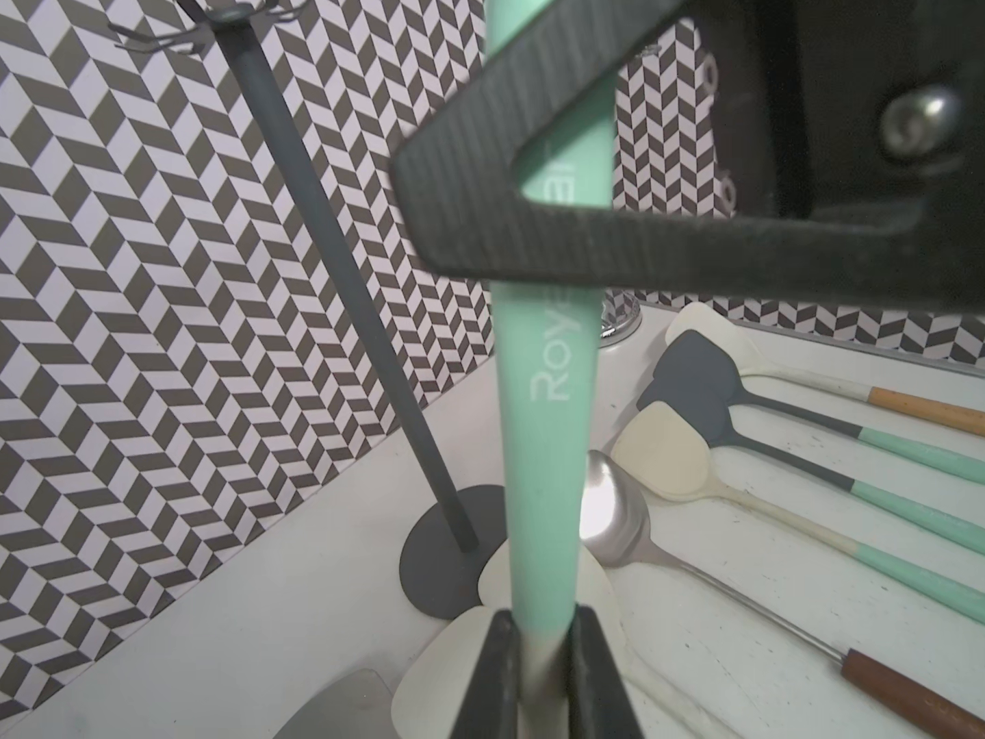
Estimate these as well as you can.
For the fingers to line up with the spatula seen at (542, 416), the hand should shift 3 millimetres right.
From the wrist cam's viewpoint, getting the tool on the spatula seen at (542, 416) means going up.
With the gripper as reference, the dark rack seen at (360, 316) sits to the left.
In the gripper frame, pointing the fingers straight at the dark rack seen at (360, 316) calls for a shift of 110 millimetres left and 31 millimetres down.
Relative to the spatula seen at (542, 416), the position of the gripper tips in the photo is lower.
